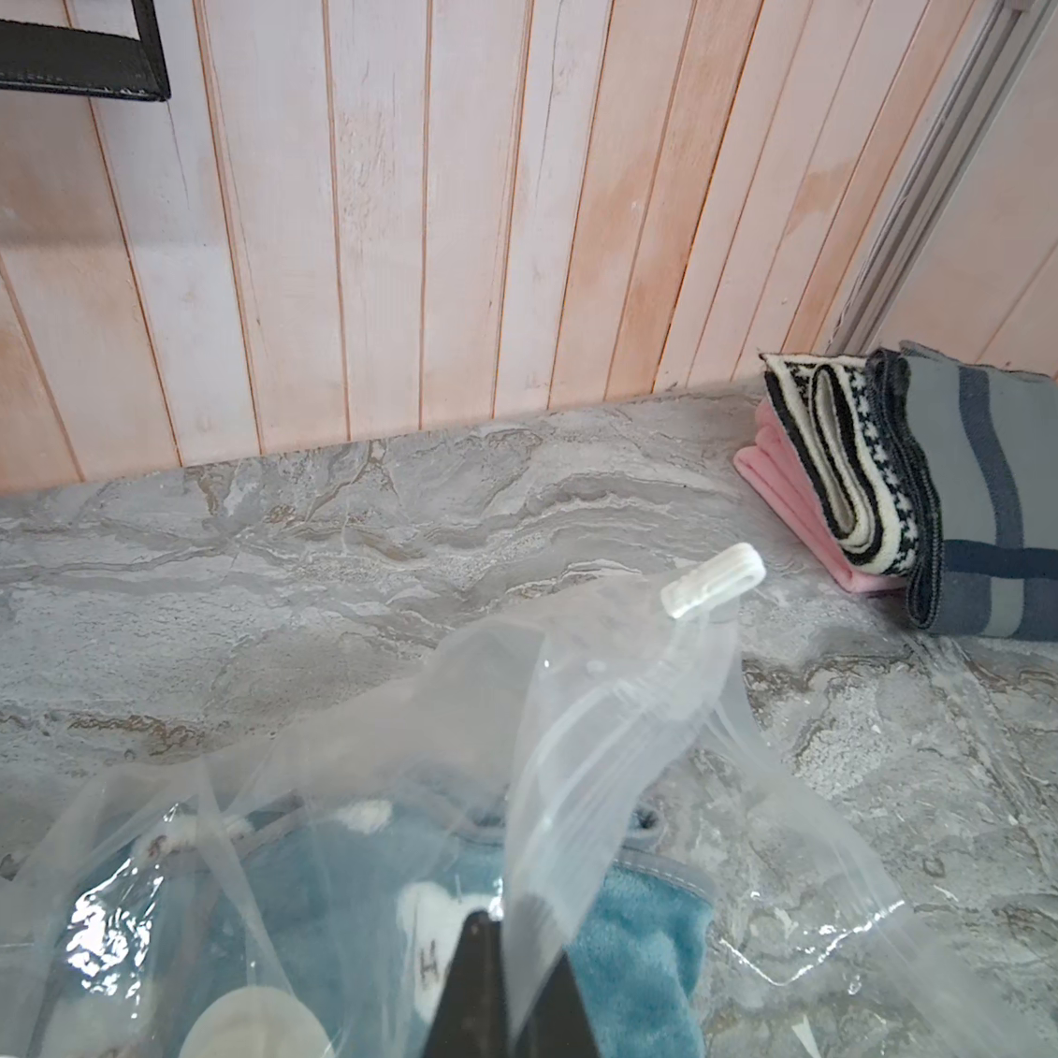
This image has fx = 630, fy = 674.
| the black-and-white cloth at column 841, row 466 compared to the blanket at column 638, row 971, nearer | blanket |
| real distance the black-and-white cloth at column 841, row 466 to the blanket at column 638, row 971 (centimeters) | 36.2 |
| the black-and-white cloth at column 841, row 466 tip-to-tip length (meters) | 0.178 |
